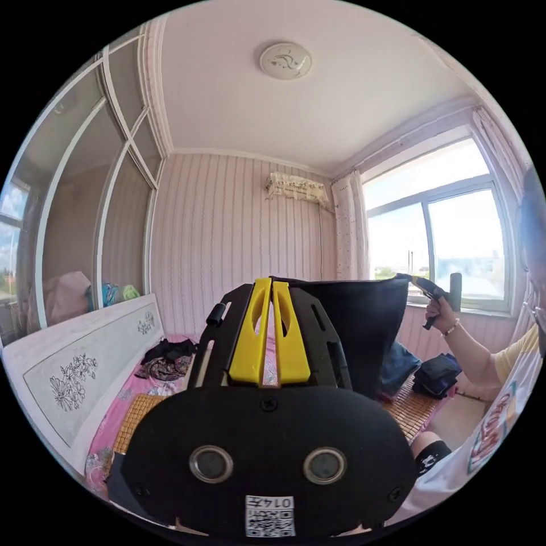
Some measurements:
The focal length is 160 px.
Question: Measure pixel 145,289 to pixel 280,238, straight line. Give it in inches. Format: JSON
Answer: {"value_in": 76.4}

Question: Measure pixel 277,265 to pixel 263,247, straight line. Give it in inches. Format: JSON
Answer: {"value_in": 13.1}

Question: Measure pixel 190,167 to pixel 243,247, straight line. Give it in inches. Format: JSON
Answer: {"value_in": 56.0}

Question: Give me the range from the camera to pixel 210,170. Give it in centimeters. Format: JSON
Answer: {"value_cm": 185.1}

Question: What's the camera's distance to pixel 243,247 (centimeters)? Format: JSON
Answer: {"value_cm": 209.2}

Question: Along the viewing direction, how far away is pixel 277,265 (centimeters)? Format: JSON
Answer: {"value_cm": 227.4}

